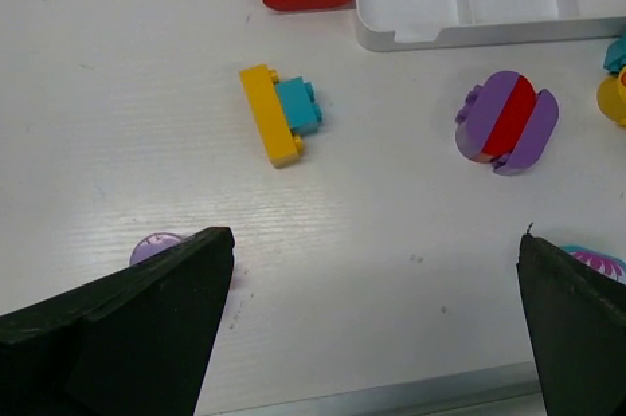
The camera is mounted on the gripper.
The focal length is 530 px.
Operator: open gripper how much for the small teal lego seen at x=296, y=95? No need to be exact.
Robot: Approximately 22 mm
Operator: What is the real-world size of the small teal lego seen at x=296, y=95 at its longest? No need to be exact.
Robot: Approximately 36 mm
